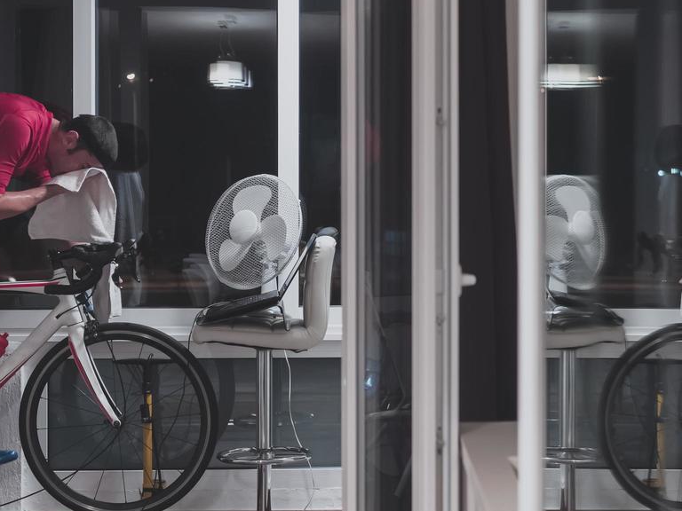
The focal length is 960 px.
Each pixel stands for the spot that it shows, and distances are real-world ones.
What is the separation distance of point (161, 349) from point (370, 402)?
74.4 inches

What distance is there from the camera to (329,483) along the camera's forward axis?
3.86 meters

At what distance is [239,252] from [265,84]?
0.75m

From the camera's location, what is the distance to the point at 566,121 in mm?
1027

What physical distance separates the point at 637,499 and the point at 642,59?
0.43m

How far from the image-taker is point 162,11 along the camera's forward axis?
386 cm

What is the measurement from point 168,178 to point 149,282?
0.42 m

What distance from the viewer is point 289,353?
390cm

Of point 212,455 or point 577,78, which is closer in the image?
point 577,78

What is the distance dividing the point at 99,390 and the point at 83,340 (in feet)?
0.66

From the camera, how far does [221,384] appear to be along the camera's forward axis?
12.8ft

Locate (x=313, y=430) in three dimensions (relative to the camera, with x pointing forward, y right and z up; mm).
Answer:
(3893, -105, -700)

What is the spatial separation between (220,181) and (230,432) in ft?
3.30

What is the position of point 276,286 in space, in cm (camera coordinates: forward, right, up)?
(383, -25, -12)

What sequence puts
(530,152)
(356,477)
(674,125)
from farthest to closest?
(356,477) → (530,152) → (674,125)

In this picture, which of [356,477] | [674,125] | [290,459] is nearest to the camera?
[674,125]

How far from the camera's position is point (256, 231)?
3495mm

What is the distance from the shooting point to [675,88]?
842mm

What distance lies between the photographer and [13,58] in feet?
12.7

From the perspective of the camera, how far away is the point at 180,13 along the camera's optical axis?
3843 mm

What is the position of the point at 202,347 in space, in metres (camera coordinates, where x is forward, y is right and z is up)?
(3.90, -0.55, -0.36)

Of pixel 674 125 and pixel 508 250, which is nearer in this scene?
pixel 674 125
